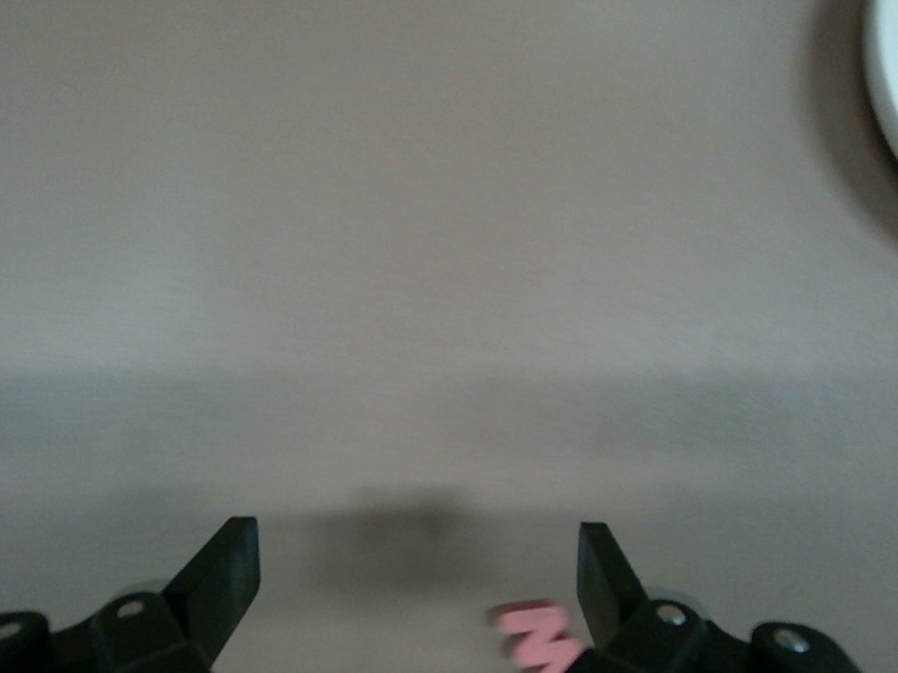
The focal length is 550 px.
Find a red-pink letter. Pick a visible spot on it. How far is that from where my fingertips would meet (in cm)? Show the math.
Where the fingertips would meet: pixel (419, 547), depth ≈ 16.4 cm
Red-pink letter: pixel (538, 637), depth ≈ 21.0 cm
Forward = object depth - fingertip depth = 21.0 - 16.4 = 4.6 cm
Right of the fingertips ≈ 4.3 cm
Down from the fingertips ≈ 5.2 cm
Distance = √(forward² + right² + down²) = √(4.6² + 4.3² + 5.2²) = 8.2 cm
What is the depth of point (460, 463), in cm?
21.7
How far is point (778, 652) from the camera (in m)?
0.09
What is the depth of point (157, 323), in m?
0.21
